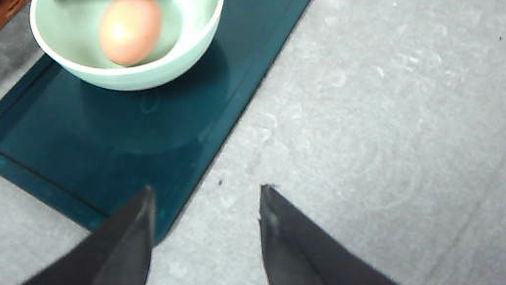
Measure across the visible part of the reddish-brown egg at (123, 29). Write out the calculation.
Actual size ≈ 4.4 cm
Opposite edges: (97, 29), (160, 29)
Apparent size = 160 - 97 = 63 px
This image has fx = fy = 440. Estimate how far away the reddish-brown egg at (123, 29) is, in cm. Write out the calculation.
Distance = focal length * actual size / apparent size = 440 * 4.4 / 63 = 30.7 cm
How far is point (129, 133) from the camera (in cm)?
30.9
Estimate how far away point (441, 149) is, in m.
0.288
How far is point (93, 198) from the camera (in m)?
0.285
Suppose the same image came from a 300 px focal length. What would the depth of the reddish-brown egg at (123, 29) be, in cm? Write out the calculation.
Distance = focal length * actual size / apparent size = 300 * 4.4 / 63 = 21.0 cm
